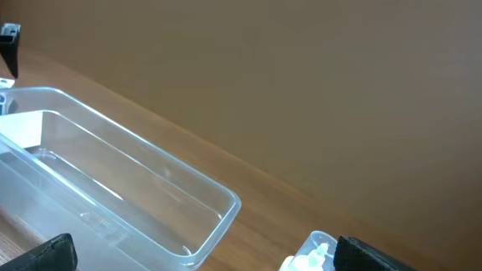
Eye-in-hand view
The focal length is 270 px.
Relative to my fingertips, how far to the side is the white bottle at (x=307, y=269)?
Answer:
77 millimetres to the right
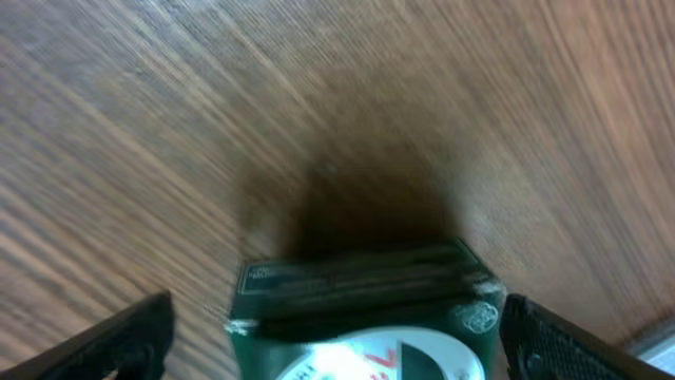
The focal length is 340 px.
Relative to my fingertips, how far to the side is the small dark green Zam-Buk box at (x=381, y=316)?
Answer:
10 millimetres to the right
